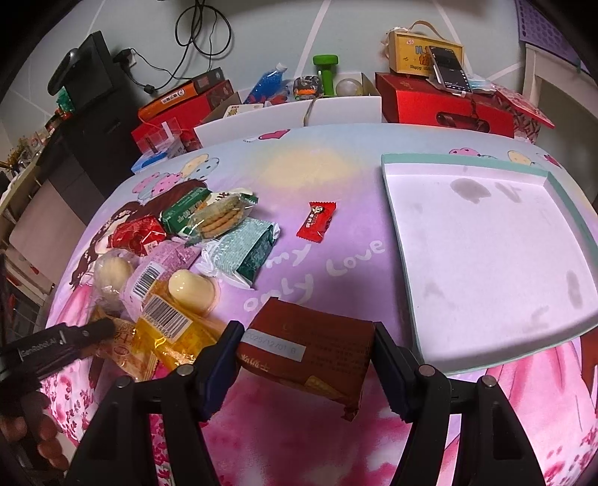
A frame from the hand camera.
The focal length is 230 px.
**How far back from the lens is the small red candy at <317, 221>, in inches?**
8.2 inches

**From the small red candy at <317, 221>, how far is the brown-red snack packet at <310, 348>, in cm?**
13.5 centimetres

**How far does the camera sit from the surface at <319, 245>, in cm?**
20.8 centimetres

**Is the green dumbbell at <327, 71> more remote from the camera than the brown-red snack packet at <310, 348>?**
yep

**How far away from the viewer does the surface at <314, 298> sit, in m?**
0.180 metres

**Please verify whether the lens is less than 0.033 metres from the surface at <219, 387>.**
nope

